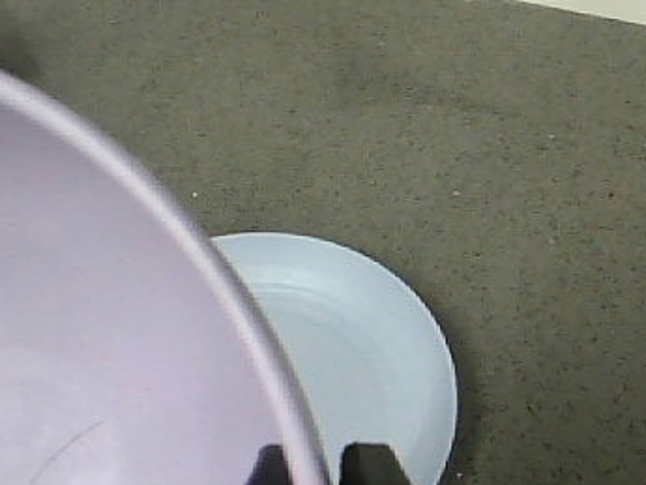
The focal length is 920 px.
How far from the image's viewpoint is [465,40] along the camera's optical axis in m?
0.689

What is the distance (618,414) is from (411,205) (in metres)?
0.185

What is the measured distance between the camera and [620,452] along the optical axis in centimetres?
45.0

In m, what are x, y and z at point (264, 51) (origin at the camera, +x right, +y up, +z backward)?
(-0.044, 0.144, -0.704)

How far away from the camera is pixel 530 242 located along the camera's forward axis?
0.548m

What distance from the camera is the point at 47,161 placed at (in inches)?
5.30

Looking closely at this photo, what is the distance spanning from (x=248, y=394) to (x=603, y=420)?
36.8 cm

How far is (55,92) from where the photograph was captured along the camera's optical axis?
0.693 metres

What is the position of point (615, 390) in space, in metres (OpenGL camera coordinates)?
(0.151, -0.077, -0.474)

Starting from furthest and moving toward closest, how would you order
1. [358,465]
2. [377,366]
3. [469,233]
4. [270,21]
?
[270,21] > [469,233] > [377,366] > [358,465]

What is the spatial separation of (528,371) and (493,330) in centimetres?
3.2

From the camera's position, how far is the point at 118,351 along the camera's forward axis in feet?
0.499

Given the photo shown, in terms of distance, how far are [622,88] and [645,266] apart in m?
0.161

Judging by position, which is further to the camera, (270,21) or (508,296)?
(270,21)

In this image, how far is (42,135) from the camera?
0.130 meters

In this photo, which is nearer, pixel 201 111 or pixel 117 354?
pixel 117 354

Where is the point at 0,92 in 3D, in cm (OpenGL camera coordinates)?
(-4.1, 1.9, -11.8)

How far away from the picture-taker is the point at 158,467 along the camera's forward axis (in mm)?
151

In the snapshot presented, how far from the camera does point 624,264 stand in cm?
53.1

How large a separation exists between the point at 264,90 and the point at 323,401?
0.905 ft

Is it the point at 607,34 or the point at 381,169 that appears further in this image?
the point at 607,34

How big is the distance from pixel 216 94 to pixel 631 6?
308 millimetres

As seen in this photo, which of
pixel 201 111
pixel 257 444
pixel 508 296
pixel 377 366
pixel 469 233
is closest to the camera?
pixel 257 444
